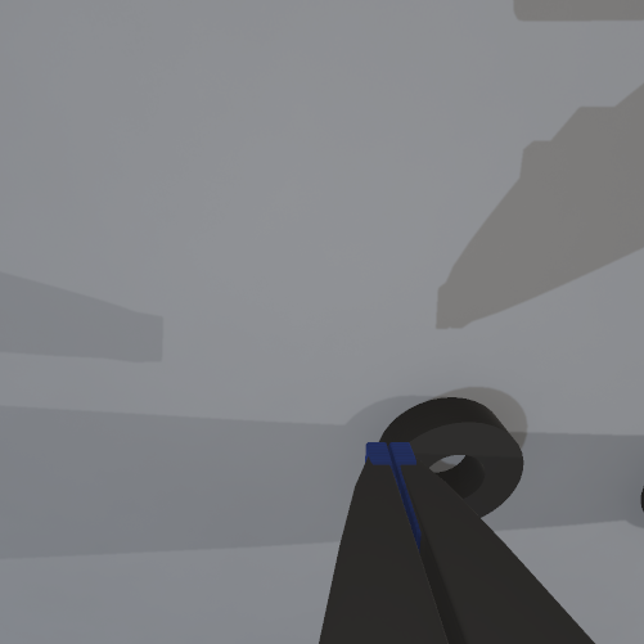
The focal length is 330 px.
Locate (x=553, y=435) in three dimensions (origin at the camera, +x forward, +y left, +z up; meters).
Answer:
(0.182, -0.129, -0.063)

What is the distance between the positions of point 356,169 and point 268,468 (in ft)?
0.505

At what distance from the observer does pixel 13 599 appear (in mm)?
215

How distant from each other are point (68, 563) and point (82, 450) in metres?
0.091

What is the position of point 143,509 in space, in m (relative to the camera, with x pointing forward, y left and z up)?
(0.190, 0.099, -0.104)

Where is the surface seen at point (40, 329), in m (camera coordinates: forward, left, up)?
(0.146, 0.119, -0.003)

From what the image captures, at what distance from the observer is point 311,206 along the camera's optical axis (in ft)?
0.426

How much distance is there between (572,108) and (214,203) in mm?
138

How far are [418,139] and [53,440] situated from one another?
21.4cm

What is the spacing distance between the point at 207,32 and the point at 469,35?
0.086 meters

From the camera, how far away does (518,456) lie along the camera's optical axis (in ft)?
0.529

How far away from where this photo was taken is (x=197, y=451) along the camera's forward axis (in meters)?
0.175

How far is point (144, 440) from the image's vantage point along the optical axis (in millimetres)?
171

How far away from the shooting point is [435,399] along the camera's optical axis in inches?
6.64

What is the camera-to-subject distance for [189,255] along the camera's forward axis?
136 millimetres

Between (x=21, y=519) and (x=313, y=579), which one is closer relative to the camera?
(x=21, y=519)

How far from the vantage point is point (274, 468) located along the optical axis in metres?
0.182

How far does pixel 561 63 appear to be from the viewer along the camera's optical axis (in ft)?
0.375

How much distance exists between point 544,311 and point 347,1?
14.4 cm
